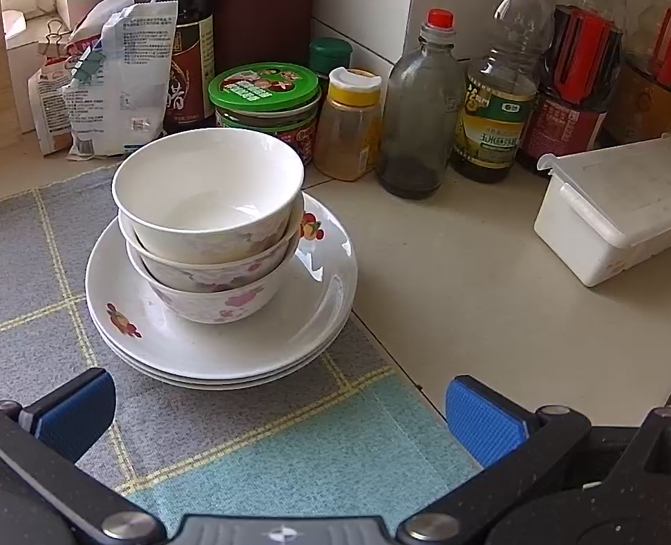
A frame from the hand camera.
If I'm looking through this camera, how far away is the sauce bottles at (494, 88)?
The sauce bottles at (494, 88) sit about 444 mm away.

What's the distance from my viewpoint to the point at (56, 184)?
442 mm.

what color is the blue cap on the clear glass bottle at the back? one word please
red

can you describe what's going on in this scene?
a stack of white bowls sits on some white plates, on a checked cloth covering part of a counter. behind them are bottles, jars, a round tin and some bags, with a lidded white container off to the right. the two blue-padded fingers of a gripper show at the bottom.

What's the z-distance of the point at (625, 168) from the camera?
429 mm.

